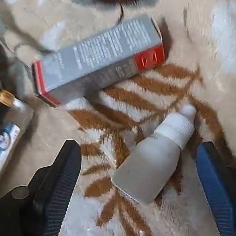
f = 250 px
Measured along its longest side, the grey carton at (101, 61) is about 3.6 in.
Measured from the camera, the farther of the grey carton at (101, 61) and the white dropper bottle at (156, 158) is the grey carton.
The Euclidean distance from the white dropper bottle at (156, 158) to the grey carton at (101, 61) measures 2.8 in.
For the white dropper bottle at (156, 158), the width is 0.9 in.
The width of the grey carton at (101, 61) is 1.5 in.
